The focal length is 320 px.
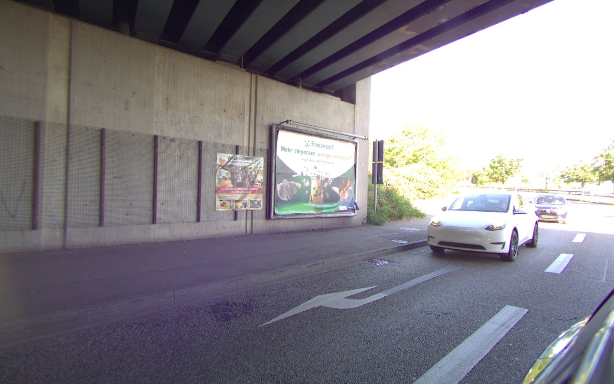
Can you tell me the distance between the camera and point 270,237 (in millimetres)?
8555

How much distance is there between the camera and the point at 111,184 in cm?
683

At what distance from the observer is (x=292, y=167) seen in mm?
9924

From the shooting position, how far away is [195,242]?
7.47 meters

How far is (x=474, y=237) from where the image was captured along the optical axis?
7.28 meters

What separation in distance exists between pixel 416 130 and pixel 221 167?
56.9m

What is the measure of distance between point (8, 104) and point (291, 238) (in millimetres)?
6410

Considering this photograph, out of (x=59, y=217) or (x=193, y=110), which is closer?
(x=59, y=217)

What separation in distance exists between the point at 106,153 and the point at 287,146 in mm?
4790

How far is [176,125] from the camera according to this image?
7.71 metres

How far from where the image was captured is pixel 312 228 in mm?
10525

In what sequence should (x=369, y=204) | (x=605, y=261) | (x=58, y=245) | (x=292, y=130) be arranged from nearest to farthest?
(x=58, y=245)
(x=605, y=261)
(x=292, y=130)
(x=369, y=204)

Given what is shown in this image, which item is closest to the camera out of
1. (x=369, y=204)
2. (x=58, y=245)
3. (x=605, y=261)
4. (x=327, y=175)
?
(x=58, y=245)

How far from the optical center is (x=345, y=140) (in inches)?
449

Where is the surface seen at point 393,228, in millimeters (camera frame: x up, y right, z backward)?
(-1371, 3171, -11108)

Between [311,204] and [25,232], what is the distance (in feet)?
23.2

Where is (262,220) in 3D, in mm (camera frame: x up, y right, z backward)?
(-907, -1185, -9342)

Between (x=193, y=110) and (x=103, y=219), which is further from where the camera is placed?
(x=193, y=110)

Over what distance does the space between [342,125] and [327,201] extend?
2.75 meters

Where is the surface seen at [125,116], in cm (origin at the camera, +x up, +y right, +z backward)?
(153, -391, -700)

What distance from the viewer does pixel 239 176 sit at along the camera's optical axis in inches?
345

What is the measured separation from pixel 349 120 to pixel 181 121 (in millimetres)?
6182

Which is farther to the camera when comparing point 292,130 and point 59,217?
point 292,130
